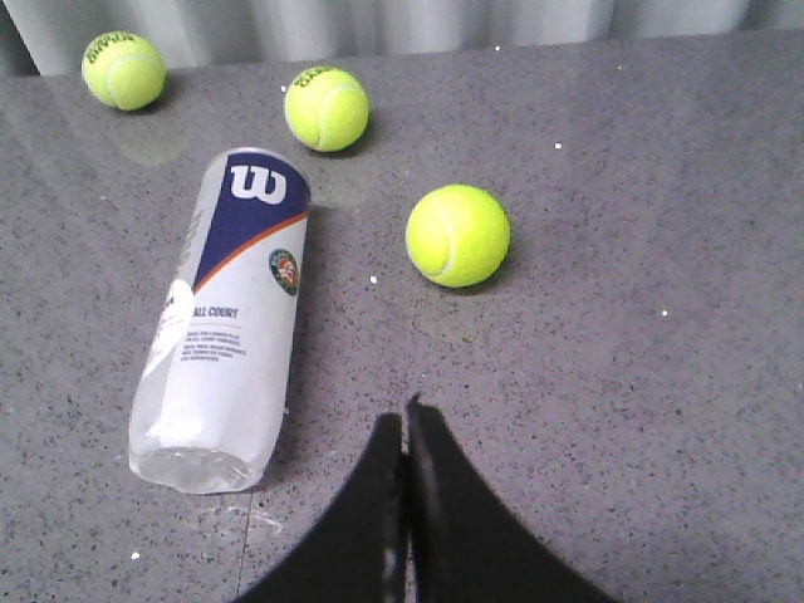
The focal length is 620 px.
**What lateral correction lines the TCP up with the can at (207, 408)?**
9.3 centimetres left

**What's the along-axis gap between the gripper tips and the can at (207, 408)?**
around 15.4 centimetres

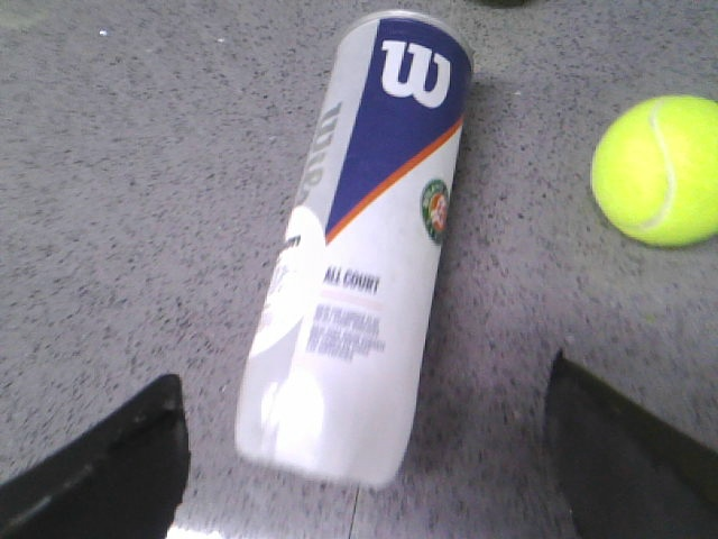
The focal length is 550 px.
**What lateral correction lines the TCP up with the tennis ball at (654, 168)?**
12.5 centimetres right

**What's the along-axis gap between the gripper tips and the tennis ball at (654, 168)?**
around 14.1 centimetres

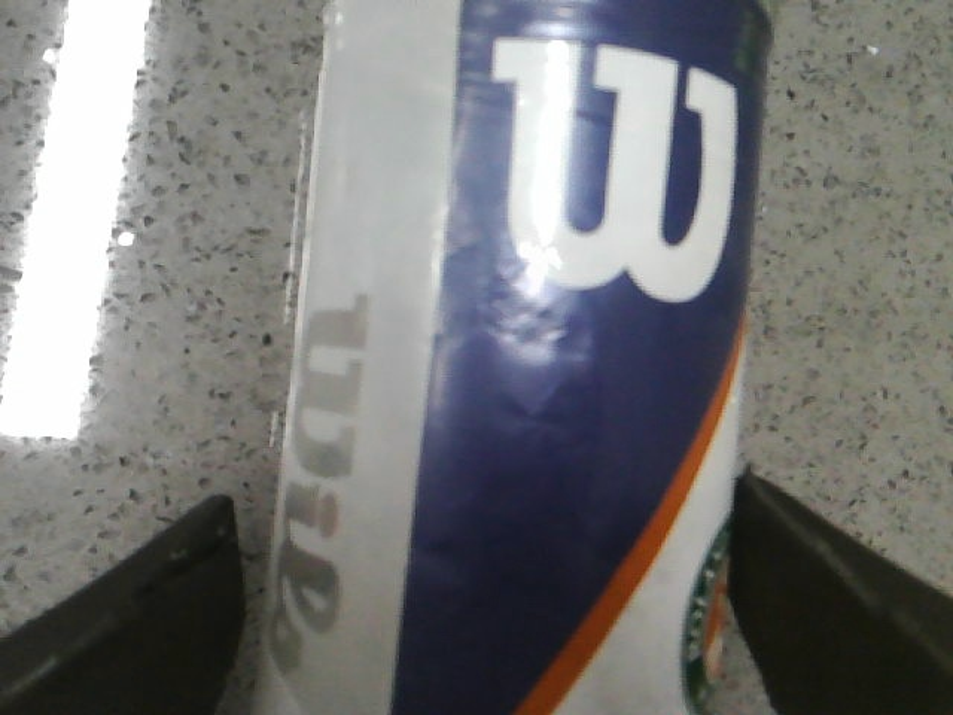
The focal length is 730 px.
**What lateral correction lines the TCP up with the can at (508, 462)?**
0.1 centimetres right

